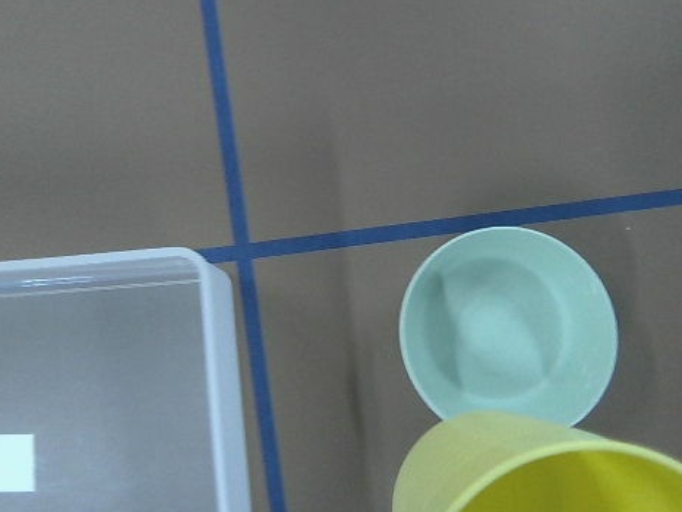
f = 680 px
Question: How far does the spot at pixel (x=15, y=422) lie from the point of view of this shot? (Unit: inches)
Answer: 16.7 in

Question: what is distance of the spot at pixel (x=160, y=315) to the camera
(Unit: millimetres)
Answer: 423 mm

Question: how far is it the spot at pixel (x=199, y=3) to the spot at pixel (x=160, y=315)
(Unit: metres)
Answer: 0.198 m

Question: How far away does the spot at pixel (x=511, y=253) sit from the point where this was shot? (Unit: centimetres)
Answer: 40.4 cm

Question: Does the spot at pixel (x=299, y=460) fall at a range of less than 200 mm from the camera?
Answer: no

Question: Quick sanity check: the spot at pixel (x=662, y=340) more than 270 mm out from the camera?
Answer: yes

